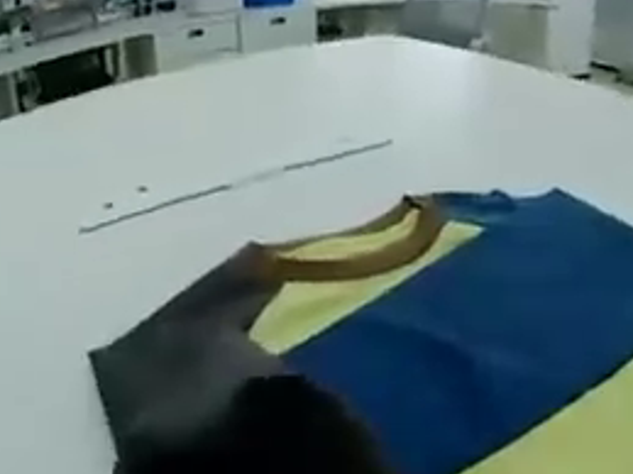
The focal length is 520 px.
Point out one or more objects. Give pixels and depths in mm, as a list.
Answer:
- yellow-and-blue short-sleeved shirt (592, 414): 186 mm
- blue chest panel (504, 316): 244 mm

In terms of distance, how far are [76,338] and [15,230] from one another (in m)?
0.191

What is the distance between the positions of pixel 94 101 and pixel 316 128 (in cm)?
46.4

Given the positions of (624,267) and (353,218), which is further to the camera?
(353,218)

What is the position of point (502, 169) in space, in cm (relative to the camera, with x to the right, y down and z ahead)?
(15.6, -5.9, 41.5)

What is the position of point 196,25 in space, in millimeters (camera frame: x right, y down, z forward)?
(-543, -937, 2119)

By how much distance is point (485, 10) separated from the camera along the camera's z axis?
2.379 m

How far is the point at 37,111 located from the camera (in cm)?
80.9

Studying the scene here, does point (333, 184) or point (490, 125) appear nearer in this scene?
point (333, 184)

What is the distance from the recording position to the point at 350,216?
357mm

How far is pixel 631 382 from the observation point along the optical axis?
19.7 cm

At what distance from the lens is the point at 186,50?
2.140 metres

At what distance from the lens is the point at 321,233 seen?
0.341 metres

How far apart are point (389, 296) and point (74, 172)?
387 mm

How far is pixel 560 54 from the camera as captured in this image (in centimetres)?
373.1

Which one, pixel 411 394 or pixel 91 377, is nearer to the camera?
pixel 411 394

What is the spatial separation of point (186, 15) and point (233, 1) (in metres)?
0.232

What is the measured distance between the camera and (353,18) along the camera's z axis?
2850 mm
